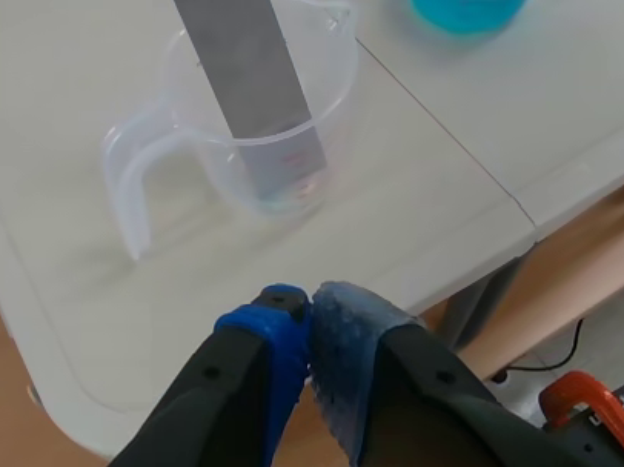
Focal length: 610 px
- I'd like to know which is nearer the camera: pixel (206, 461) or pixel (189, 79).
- Pixel (206, 461).
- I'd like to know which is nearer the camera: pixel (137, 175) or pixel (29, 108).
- Pixel (137, 175).
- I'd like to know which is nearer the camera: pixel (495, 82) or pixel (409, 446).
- Pixel (409, 446).
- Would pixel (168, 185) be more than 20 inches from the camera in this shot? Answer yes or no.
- No.
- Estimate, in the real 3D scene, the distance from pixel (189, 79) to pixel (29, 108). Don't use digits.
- Six inches.
